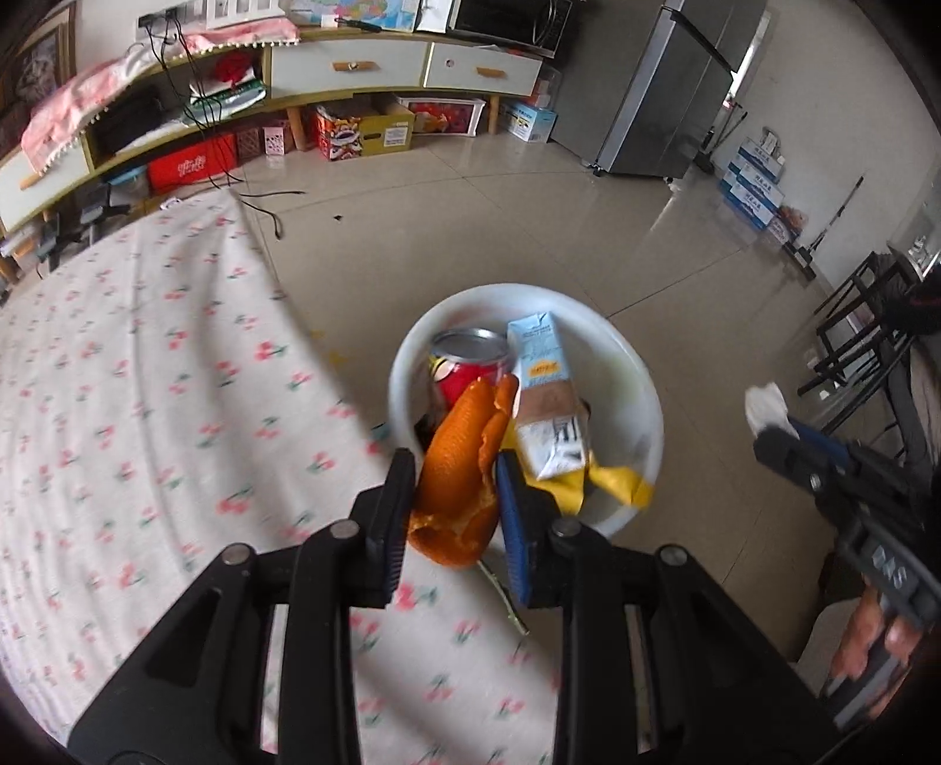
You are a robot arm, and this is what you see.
Work out whether the yellow wrapper or the curled orange peel is the more distant one.
The yellow wrapper.
Could you tell me how far apart the red drink can at pixel (465, 368) and the pale blue carton at pixel (544, 389) really are?
Around 49 mm.
Does the curled orange peel fit in 45 mm of space side to side? Write 1 for yes and 0 for no.
1
The pale blue carton — depth?
Around 207 mm.
